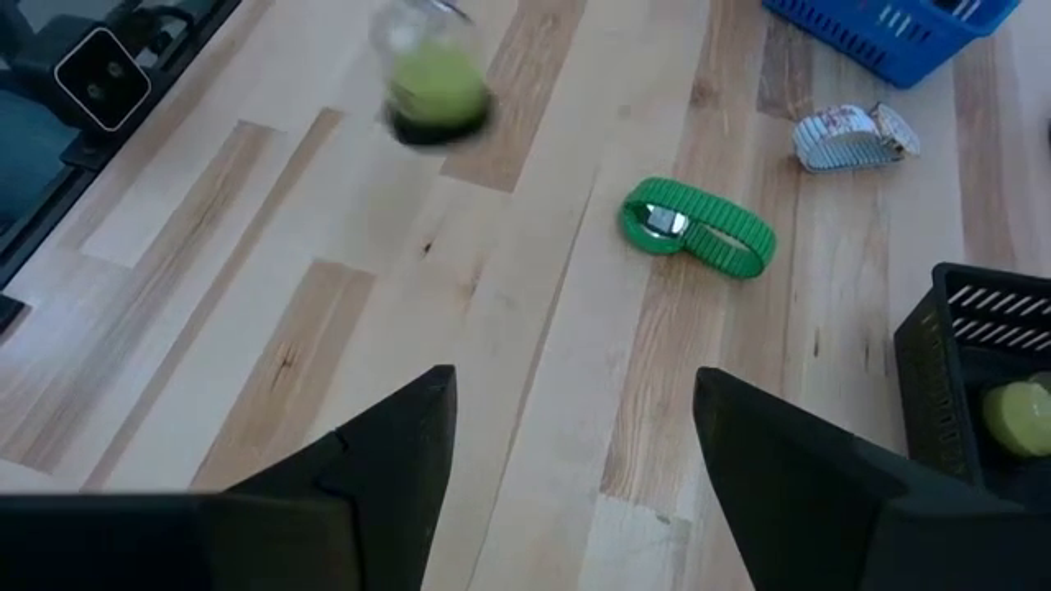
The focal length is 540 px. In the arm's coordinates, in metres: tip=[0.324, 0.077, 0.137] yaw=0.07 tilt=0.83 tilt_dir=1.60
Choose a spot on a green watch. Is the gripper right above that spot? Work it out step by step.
Green watch: pixel (677, 219)
Spot straight below the gripper: (531, 489)
Offset right in the image ≈ 0.079 m
Offset up in the image ≈ 0.141 m
Image right, in the arm's axes = (cos(yaw), sin(yaw)) = (cos(0.07), sin(0.07)) = (0.998, 0.070)
Image up, in the arm's axes = (-sin(yaw), cos(yaw)) = (-0.070, 0.998)
Move = offset right × image right + offset up × image up = 0.079 × (0.998, 0.070) + 0.141 × (-0.070, 0.998) = (0.069, 0.146) m
New position = tip + move = (0.324, 0.077) + (0.069, 0.146) = (0.393, 0.223) m
Distance to move = √(0.069² + 0.146²) = 0.161 m
Lined up (within 0.02 m)? 0.161 ≥ 0.02, so no
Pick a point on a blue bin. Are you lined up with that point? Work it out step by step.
Blue bin: pixel (904, 35)
Spot straight below the gripper: (531, 489)
Offset right in the image ≈ 0.236 m
Offset up in the image ≈ 0.273 m
Image right, in the arm's axes = (cos(yaw), sin(yaw)) = (cos(0.07), sin(0.07)) = (0.998, 0.070)
Image up, in the arm's axes = (-sin(yaw), cos(yaw)) = (-0.070, 0.998)
Move = offset right × image right + offset up × image up = 0.236 × (0.998, 0.070) + 0.273 × (-0.070, 0.998) = (0.216, 0.289) m
New position = tip + move = (0.324, 0.077) + (0.216, 0.289) = (0.540, 0.366) m
Distance to move = √(0.216² + 0.289²) = 0.361 m
Lined up (within 0.02 m)? 0.361 ≥ 0.02, so no
